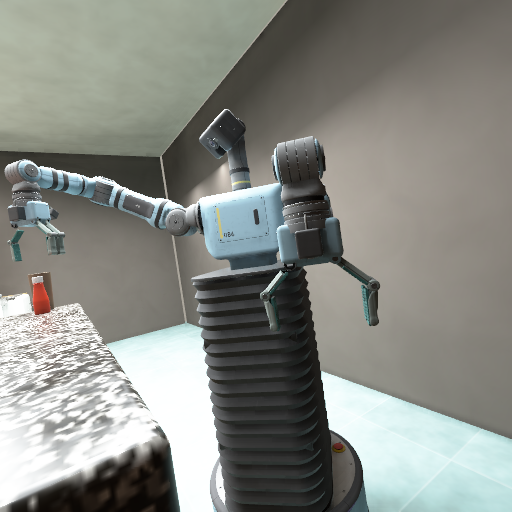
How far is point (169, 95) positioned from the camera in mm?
2995

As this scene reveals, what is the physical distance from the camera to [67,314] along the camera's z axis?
2.380ft

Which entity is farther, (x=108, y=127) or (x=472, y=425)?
(x=108, y=127)

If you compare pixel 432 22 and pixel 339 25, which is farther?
pixel 339 25

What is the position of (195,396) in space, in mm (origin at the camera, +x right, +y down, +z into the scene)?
(-429, 996, 2171)

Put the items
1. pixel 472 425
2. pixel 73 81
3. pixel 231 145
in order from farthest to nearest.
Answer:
1. pixel 73 81
2. pixel 472 425
3. pixel 231 145

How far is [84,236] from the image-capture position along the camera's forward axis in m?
4.077

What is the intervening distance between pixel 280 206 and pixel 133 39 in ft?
6.961

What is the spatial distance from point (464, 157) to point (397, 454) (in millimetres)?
1317

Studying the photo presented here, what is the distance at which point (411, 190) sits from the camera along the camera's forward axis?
153.6 centimetres

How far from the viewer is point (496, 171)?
4.055 ft

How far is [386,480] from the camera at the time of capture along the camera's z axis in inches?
47.16

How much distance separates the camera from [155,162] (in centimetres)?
464.0

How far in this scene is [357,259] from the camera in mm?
1871

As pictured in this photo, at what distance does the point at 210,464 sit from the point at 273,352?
3.305 feet

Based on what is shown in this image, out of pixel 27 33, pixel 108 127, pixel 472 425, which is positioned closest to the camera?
pixel 472 425

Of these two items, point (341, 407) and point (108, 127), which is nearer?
point (341, 407)

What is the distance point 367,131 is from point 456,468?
63.47 inches

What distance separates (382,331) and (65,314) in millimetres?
1624

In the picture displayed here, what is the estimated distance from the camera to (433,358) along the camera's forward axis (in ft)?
5.109

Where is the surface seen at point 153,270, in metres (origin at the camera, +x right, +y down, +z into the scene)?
(-1.514, 0.214, 4.527)

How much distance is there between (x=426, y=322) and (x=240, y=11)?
2.282 metres

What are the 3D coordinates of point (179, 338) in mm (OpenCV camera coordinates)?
(-964, 1039, 3861)
